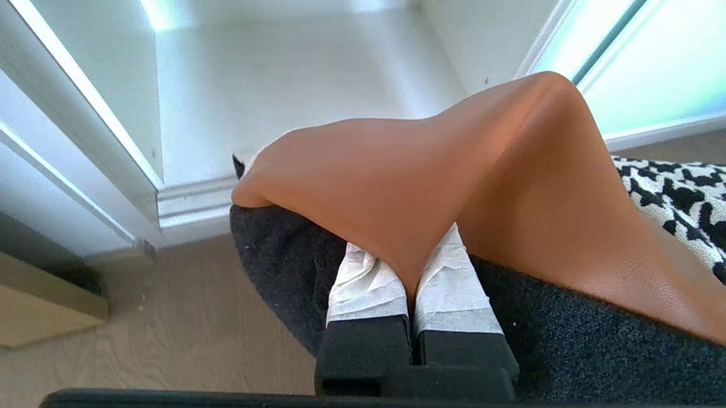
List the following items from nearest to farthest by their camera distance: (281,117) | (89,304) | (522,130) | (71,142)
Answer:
1. (522,130)
2. (71,142)
3. (89,304)
4. (281,117)

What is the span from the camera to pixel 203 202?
830mm

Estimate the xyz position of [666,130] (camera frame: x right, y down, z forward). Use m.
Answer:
(0.946, -0.248, 1.143)

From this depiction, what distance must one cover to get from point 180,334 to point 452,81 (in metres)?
0.922

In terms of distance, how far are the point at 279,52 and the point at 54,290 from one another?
797 millimetres

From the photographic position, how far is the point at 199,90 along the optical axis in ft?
3.168

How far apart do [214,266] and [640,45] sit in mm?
1035

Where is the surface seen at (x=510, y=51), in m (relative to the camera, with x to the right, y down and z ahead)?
(0.306, -0.330, 0.766)

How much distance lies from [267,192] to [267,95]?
0.915 metres

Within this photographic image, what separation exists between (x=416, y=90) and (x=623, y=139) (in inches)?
25.81

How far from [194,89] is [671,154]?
144.7cm

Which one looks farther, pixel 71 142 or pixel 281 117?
pixel 281 117

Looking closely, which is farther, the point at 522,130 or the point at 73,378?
the point at 73,378

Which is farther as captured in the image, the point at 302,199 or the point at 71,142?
the point at 71,142

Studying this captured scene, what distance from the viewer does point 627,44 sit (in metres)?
0.755

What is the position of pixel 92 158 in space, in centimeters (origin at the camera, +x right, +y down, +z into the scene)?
(-40.6, -7.6, 55.0)

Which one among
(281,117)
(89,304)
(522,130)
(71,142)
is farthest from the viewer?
(281,117)

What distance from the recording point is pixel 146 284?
805 mm

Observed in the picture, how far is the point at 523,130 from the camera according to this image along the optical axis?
128 millimetres

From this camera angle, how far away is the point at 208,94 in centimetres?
96.3

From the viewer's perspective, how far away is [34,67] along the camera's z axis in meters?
0.436

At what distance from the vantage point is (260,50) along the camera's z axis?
106.6 cm

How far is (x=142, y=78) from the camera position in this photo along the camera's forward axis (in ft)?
2.655
